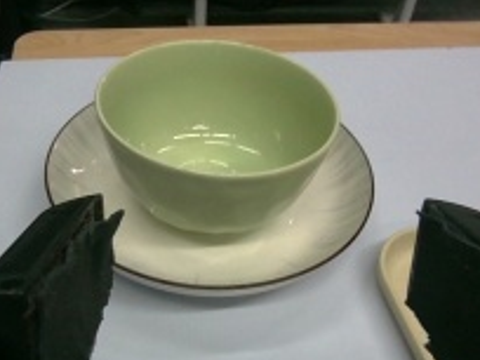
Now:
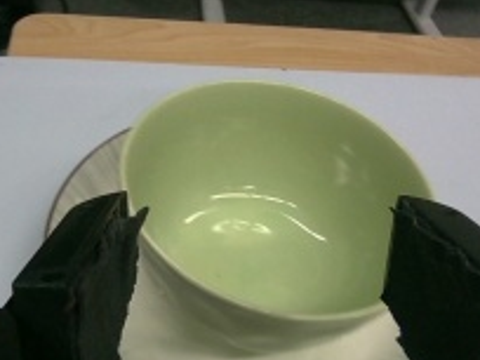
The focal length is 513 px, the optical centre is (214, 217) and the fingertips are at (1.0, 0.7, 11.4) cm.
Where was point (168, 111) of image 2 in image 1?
[127, 69]
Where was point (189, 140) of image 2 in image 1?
[151, 89]
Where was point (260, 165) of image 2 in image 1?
[214, 111]
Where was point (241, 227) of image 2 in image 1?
[203, 162]
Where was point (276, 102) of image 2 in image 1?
[224, 59]
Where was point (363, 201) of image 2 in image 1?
[306, 135]
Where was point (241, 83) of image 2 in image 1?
[191, 44]
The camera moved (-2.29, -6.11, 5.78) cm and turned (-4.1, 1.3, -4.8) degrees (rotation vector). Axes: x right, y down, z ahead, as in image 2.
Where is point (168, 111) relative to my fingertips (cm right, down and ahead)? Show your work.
Match in image 1: (127, 69)
Lens distortion: small
Corrected for the turn = (127, 69) rotated by (4.1, -1.3, 4.8) degrees = (127, 20)
Disparity in y = 20 - 111 = -91 px
Pixels from centre = 20 - 217 = -197 px
Depth = (focal length * move down - pixels from centre * move ahead) / disparity = (513 * (-6.11) - (-197) * 5.78) / (-91) = (-3134.43 - (-1138.66)) / (-91) = -1995.77 / (-91) = 21.9 cm
Right of the camera = (x - centre x) * depth / focal length = (168 - 214) * 21.9 / 513 = -2.0 cm
Down from the camera = (y - centre y) * depth / focal length = (111 - 217) * 21.9 / 513 = -4.5 cm
From the fingertips = (right, down, depth) - fingertips = (-2.0, -4.5, 21.9) - (1.0, 0.7, 11.4) = (-3.0, -5.2, 10.5) cm
Would the fingertips close on that exact spot? no
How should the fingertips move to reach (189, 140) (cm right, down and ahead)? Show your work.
Match in image 1: (151, 89)
Lens distortion: small
Corrected for the turn = (151, 89) rotated by (4.1, -1.3, 4.8) degrees = (150, 43)
Disparity in y = 43 - 140 = -97 px
Pixels from centre = 43 - 217 = -174 px
Depth = (focal length * move down - pixels from centre * move ahead) / disparity = (513 * (-6.11) - (-174) * 5.78) / (-97) = (-3134.43 - (-1005.72)) / (-97) = -2128.71 / (-97) = 21.9 cm
Right of the camera = (x - centre x) * depth / focal length = (189 - 214) * 21.9 / 513 = -1.1 cm
Down from the camera = (y - centre y) * depth / focal length = (140 - 217) * 21.9 / 513 = -3.3 cm
From the fingertips = (right, down, depth) - fingertips = (-1.1, -3.3, 21.9) - (1.0, 0.7, 11.4) = (-2.1, -4.0, 10.5) cm
Would the fingertips close on that exact spot? no
